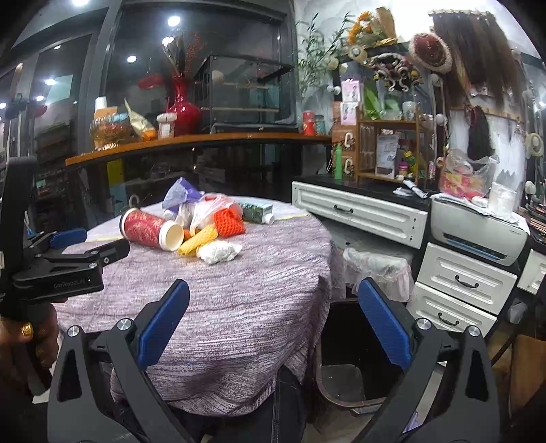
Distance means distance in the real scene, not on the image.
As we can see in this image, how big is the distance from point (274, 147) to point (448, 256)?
5.466ft

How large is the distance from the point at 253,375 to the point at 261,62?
4.907ft

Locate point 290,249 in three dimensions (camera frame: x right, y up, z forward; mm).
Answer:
(34, -59, 427)

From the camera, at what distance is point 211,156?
226.6 cm

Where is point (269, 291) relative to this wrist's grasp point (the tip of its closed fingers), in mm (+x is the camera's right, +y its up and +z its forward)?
(-8, -69, 173)

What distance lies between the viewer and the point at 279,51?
4.837ft

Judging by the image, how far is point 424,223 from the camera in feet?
2.102

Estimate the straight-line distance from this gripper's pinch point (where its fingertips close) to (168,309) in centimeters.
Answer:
6.7

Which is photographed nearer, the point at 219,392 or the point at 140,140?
the point at 219,392

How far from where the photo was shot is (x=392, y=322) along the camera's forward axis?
73 mm

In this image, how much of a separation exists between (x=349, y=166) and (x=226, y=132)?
734mm

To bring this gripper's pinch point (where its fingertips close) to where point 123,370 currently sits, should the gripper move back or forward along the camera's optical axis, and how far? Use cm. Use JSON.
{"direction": "back", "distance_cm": 8.7}

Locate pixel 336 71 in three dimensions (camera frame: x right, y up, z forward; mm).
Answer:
(442, 1050, 1153)

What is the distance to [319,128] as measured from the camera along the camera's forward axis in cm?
129.4

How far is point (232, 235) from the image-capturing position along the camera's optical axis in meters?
0.496

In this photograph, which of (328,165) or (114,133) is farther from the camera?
(328,165)

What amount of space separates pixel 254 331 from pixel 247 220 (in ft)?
1.282

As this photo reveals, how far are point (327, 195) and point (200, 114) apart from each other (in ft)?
2.882

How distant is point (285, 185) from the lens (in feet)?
6.141

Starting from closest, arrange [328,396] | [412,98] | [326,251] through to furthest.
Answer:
[328,396] < [326,251] < [412,98]

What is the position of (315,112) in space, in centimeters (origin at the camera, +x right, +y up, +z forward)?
(32.6, 83.6, 143.7)

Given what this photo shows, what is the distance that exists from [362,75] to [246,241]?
1.273m

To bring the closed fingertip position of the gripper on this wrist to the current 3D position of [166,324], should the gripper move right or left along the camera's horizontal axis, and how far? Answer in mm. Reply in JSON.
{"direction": "left", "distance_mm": 53}

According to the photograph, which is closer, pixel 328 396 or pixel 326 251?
pixel 328 396

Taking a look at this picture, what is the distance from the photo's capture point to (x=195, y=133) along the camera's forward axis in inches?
44.05

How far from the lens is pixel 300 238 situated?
47.9 centimetres

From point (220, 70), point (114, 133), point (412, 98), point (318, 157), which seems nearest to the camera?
point (114, 133)
